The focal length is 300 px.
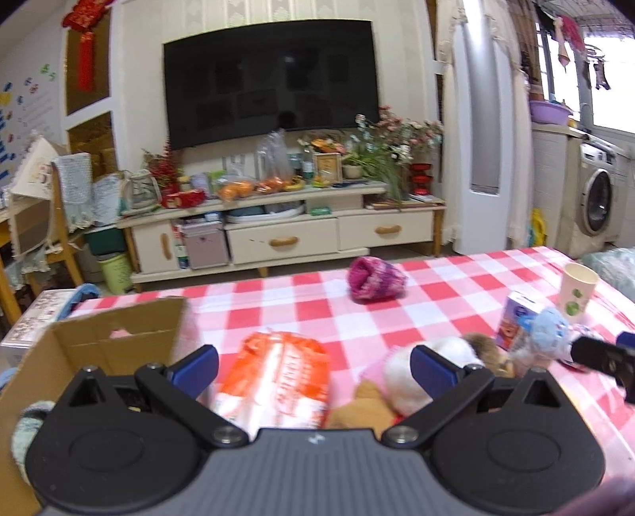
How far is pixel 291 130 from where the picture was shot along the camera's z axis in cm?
145.5

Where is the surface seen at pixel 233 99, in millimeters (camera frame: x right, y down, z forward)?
(-443, -956, 1336)

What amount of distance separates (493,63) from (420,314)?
4.820 feet

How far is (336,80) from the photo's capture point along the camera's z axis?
1348 millimetres

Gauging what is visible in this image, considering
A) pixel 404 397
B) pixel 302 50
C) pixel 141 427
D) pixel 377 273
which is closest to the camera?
pixel 141 427

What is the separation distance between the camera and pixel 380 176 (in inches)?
58.21

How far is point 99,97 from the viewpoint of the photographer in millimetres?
1190

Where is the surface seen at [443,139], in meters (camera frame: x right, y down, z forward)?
(0.690, -0.747, 1.378)

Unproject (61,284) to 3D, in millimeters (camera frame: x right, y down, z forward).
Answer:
(-1720, 49, 1444)

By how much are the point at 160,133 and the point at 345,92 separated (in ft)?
3.491

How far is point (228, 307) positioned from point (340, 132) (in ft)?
4.576

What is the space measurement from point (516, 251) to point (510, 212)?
998 mm

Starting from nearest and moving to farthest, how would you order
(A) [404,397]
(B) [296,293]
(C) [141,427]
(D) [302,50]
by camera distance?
1. (C) [141,427]
2. (A) [404,397]
3. (B) [296,293]
4. (D) [302,50]

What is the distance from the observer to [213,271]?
1.445 metres

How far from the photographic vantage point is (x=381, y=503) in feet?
0.143

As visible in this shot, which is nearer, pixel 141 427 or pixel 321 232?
pixel 141 427

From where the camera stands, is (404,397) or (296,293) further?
(296,293)

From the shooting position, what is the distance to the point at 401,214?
1453 millimetres

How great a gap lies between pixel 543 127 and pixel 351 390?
2.094 m

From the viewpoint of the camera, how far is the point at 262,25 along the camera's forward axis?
3.794 ft

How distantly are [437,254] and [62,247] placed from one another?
2.098 metres

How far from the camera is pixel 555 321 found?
0.218m

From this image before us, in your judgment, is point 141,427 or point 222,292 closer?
point 141,427
